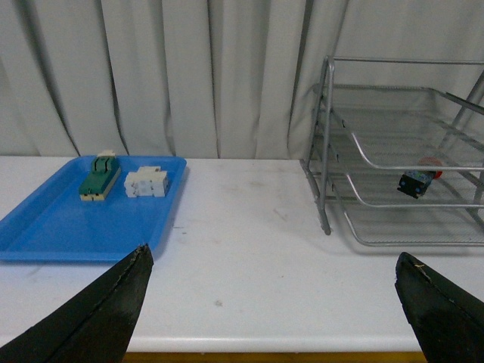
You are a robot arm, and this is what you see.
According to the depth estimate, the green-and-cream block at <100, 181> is 59.3 centimeters from the camera.
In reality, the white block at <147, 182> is 8.3 centimeters wide.
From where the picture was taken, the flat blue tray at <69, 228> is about 51.8 centimeters away.
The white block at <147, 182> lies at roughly 58.5 centimeters from the camera.
